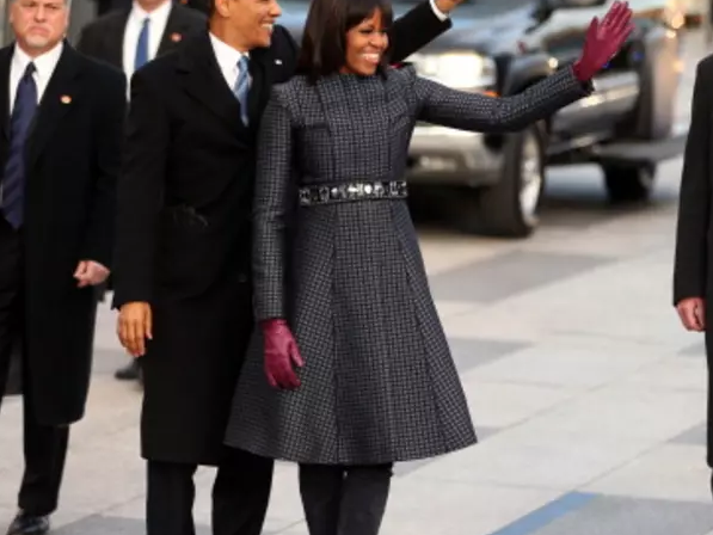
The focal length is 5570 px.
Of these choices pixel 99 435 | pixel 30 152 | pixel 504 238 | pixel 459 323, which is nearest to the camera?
pixel 30 152

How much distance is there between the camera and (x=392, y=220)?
1395cm

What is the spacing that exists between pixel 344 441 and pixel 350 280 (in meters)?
0.40

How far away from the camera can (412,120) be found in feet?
46.0

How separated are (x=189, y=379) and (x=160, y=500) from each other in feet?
1.34

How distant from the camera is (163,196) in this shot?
14398mm

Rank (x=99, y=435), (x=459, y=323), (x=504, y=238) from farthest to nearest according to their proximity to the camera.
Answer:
(x=504, y=238)
(x=459, y=323)
(x=99, y=435)

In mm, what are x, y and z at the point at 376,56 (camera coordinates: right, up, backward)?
(50, 520, -13721)

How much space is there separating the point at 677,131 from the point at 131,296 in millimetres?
31699

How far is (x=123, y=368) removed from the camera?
23418 millimetres

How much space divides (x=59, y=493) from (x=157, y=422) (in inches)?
137

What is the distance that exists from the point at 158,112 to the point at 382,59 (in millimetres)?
685

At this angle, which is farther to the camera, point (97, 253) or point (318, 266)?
point (97, 253)

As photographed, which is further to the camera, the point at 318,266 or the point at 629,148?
the point at 629,148

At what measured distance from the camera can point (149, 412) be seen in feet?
47.7

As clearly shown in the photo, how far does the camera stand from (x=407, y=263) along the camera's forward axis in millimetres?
13969

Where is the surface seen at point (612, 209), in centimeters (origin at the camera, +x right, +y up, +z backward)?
(171, 39, -3719)

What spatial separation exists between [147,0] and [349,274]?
8.73 m

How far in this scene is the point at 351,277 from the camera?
13852 millimetres

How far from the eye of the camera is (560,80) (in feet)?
45.6

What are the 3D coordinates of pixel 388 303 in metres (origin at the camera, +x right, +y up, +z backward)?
(0.08, -0.09, -13.91)

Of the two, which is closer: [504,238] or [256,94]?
[256,94]

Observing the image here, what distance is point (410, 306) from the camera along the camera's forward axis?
13961 mm
